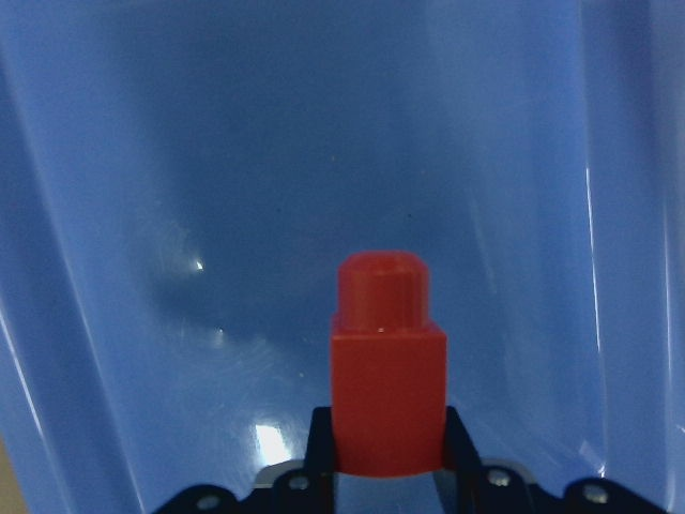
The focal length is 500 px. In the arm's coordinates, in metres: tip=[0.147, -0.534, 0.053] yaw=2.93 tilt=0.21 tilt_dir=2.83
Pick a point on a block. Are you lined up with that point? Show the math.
Block: at (384, 364)
Spot straight below the gripper: (383, 437)
Offset right in the picture ≈ -0.004 m
Offset up in the picture ≈ 0.031 m
Picture right, in the arm's axes = (cos(yaw), sin(yaw)) = (cos(2.93), sin(2.93)) = (-0.978, 0.210)
Picture up, in the arm's axes = (-sin(yaw), cos(yaw)) = (-0.210, -0.978)
Move = offset right × picture right + offset up × picture up = -0.004 × (-0.978, 0.210) + 0.031 × (-0.210, -0.978) = (-0.003, -0.031) m
New position = tip + move = (0.147, -0.534) + (-0.003, -0.031) = (0.144, -0.565) m
Distance to move = √((-0.003)² + (-0.031)²) = 0.031 m
Lined up (within 0.02 m)? 0.031 ≥ 0.02, so no
